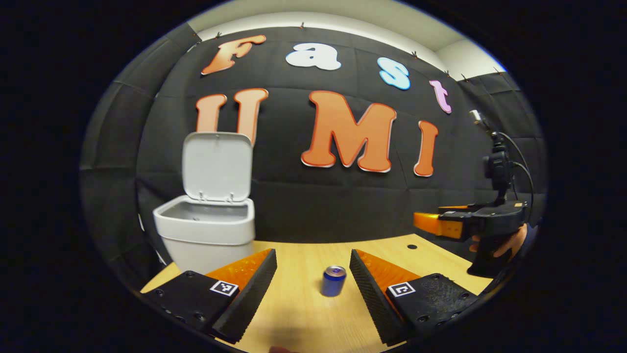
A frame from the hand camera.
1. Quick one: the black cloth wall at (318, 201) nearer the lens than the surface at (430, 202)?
yes
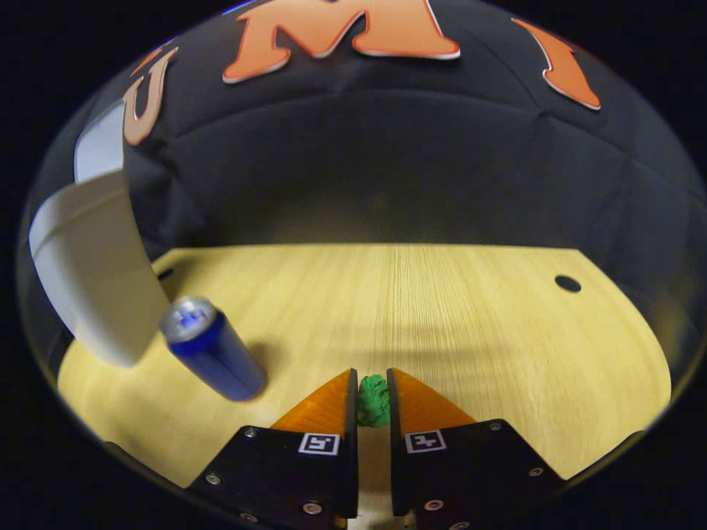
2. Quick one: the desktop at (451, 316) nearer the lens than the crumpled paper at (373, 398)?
no
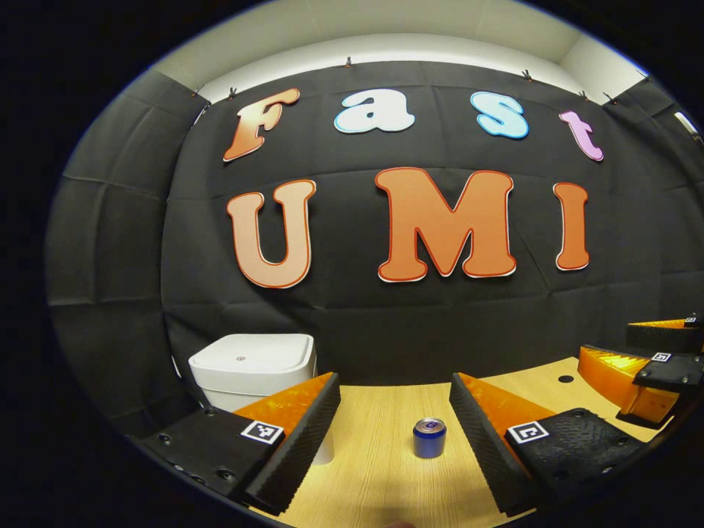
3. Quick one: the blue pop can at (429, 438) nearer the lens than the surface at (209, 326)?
yes
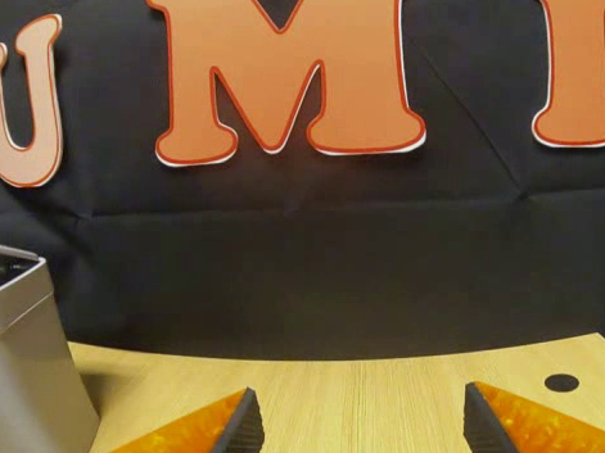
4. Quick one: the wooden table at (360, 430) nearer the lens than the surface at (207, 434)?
no
